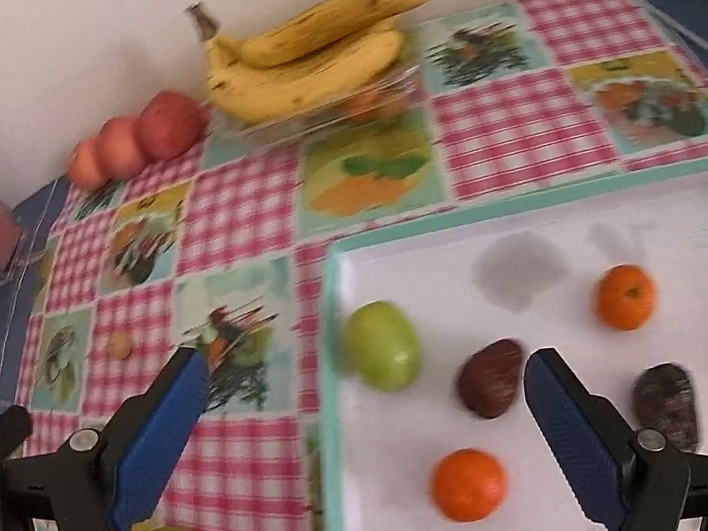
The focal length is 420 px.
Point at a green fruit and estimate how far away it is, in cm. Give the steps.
Location: (379, 336)
Endpoints: (366, 304), (400, 389)
Size in pixels = √((400 - 366)² + (389 - 304)²) = 92 px
Real size ≈ 5.0 cm
Depth = focal length · real size / size in pixels = 420 · 5.0 / 92 = 22.8 cm
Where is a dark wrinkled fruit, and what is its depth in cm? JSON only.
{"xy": [489, 377], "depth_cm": 19.7}
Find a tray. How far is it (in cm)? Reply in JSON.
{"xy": [700, 221], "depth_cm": 21.0}
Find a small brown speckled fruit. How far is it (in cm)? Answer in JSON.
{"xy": [119, 346], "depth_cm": 32.0}
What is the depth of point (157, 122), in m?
0.41
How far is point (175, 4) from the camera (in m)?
0.39
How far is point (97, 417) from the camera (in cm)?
30.8
